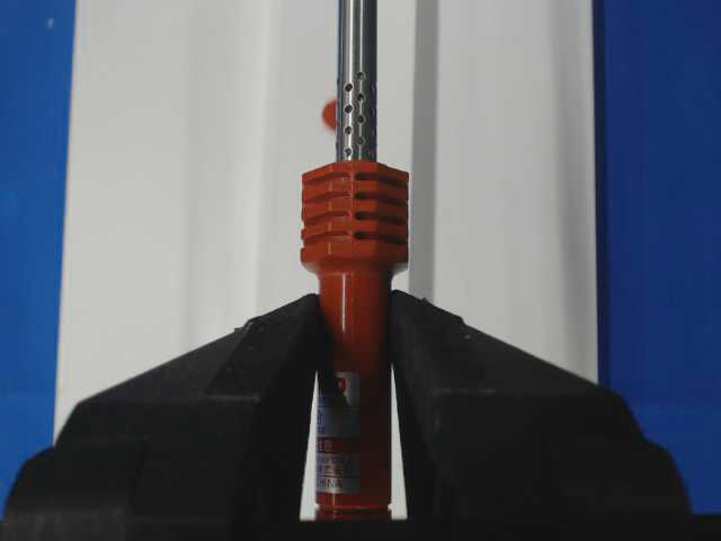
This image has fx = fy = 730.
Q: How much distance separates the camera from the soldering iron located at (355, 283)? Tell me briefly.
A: The distance between the lens and the soldering iron located at (355, 283) is 15.4 cm.
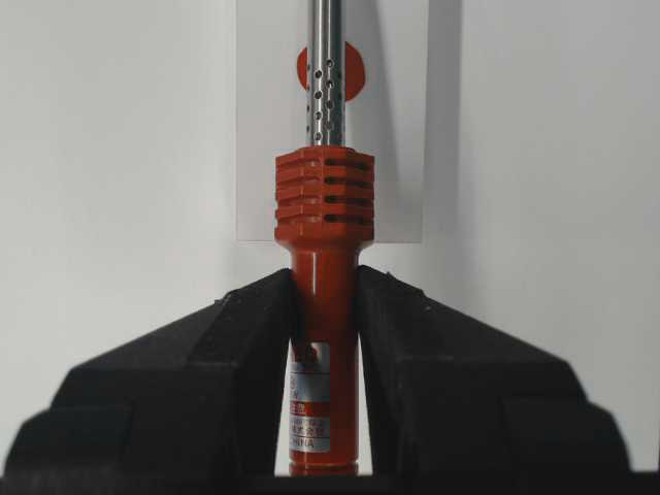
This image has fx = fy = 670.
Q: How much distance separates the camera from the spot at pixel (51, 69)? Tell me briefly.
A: The distance between the lens and the spot at pixel (51, 69) is 20.7 cm.
